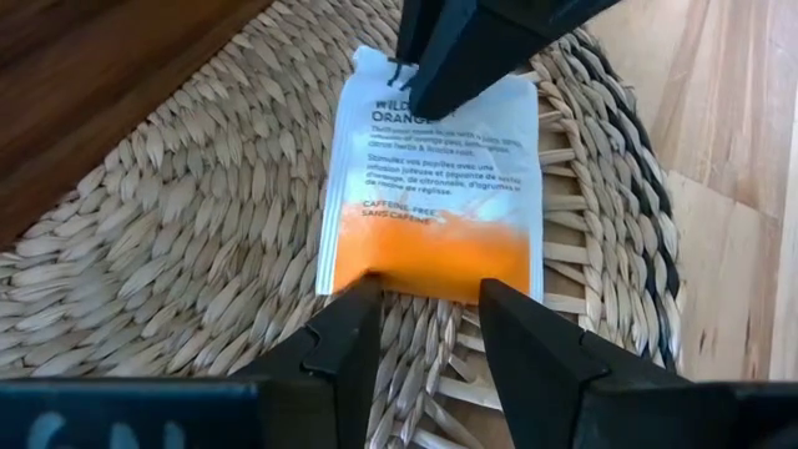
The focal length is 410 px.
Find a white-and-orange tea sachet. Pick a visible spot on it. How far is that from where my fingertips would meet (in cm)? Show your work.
Where the fingertips would meet: at (439, 299), depth ≈ 11.0 cm
White-and-orange tea sachet: at (429, 175), depth ≈ 11.6 cm
Forward = object depth − fingertip depth = 11.6 − 11.0 = 0.6 cm
Right of the fingertips ≈ -0.2 cm
Down from the fingertips ≈ -3.4 cm
Distance = √(forward² + right² + down²) = √(0.6² + (-0.2)² + (-3.4)²) = 3.5 cm
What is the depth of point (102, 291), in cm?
10.1
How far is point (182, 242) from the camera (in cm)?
10.8
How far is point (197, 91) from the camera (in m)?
0.13
